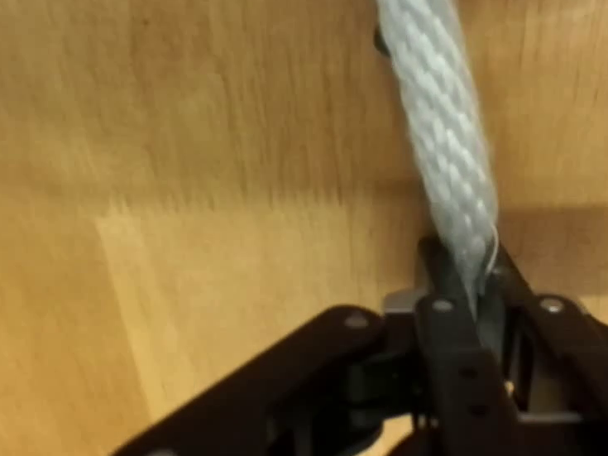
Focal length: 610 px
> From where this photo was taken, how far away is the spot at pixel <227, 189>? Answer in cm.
Roughly 17 centimetres
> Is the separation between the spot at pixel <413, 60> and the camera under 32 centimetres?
Yes
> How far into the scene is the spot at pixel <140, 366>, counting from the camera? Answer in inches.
Roughly 8 inches
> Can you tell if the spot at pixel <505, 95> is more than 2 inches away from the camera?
Yes
